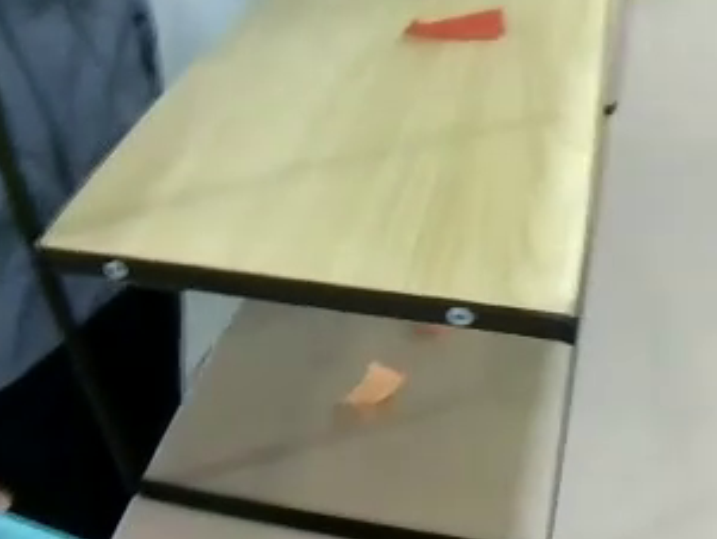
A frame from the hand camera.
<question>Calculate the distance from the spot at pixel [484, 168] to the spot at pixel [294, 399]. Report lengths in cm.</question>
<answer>about 19.3 cm</answer>
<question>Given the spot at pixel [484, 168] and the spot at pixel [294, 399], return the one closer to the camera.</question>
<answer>the spot at pixel [484, 168]</answer>
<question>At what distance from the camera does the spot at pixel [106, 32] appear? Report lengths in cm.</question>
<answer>about 57.9 cm</answer>
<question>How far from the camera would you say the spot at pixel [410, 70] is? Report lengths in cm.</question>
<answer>about 38.7 cm</answer>
